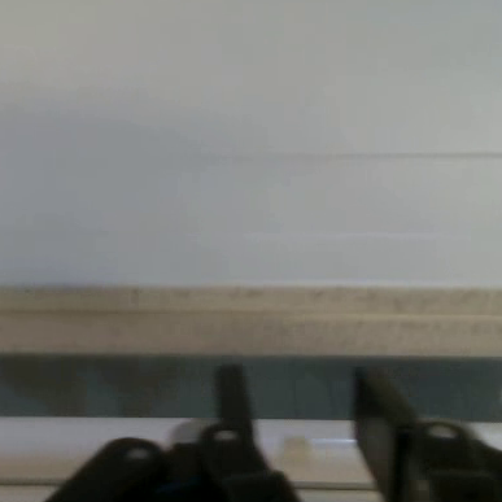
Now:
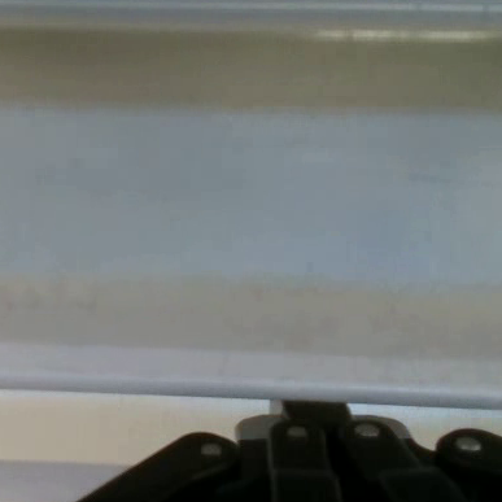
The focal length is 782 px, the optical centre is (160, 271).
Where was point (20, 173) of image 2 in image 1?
out of view
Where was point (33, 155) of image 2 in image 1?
out of view
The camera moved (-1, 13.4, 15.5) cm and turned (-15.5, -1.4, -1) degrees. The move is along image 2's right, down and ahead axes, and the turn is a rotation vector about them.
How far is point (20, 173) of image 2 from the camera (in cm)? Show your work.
Match in image 1: out of view, so can't triangulate
Depth ≈ 38.6 cm
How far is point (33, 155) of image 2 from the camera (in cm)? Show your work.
Match in image 1: out of view, so can't triangulate
Depth ≈ 38.9 cm
